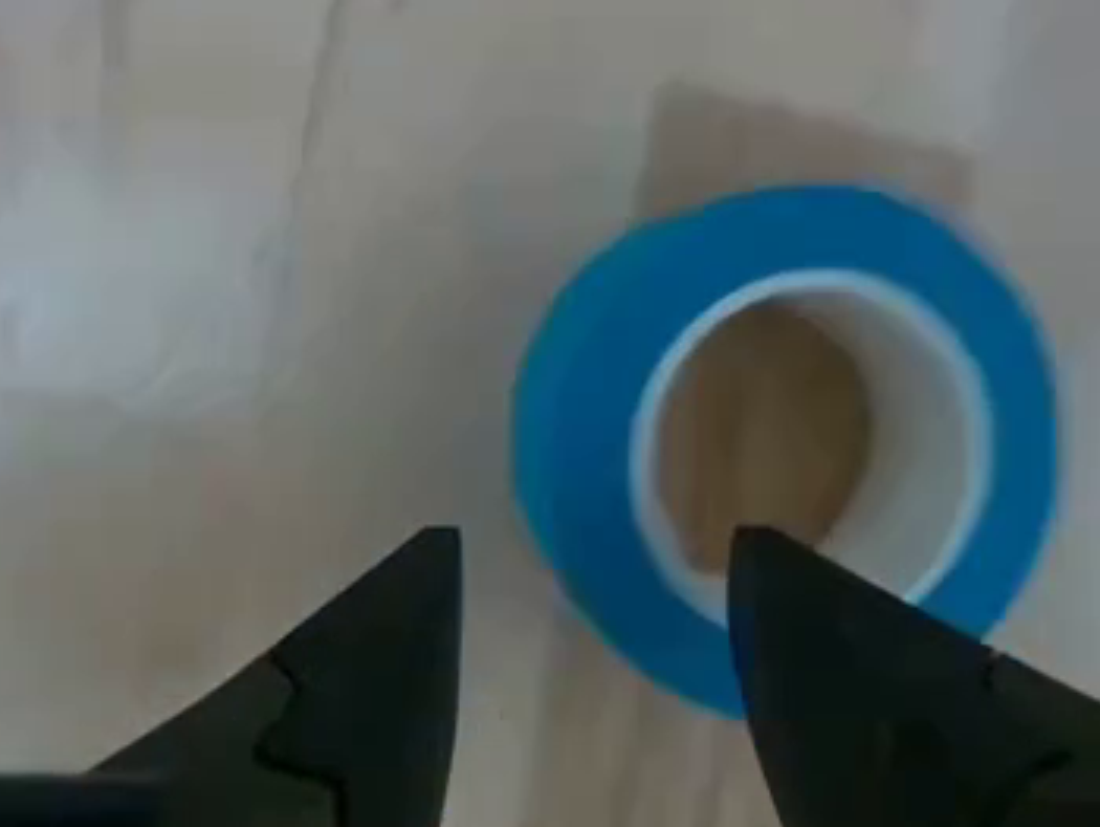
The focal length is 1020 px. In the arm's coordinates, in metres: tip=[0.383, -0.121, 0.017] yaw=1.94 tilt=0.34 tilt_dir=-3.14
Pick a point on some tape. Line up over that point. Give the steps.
Tape: at (787, 432)
Spot straight below the gripper: (597, 562)
Gap right in the picture ≈ 0.031 m
Gap up in the picture ≈ 0.011 m
Picture right, in the arm's axes = (cos(yaw), sin(yaw)) = (cos(1.94), sin(1.94)) = (-0.361, 0.933)
Picture up, in the arm's axes = (-sin(yaw), cos(yaw)) = (-0.933, -0.361)
Move = gap right * picture right + gap up * picture up = 0.031 * (-0.361, 0.933) + 0.011 * (-0.933, -0.361) = (-0.021, 0.025) m
Goal = tip + move = (0.383, -0.121) + (-0.021, 0.025) = (0.362, -0.096) m
Distance to move = sqrt((-0.021)^2 + 0.025^2) = 0.033 m
Lined up already (within 0.02 m)? 0.033 >= 0.02, so no
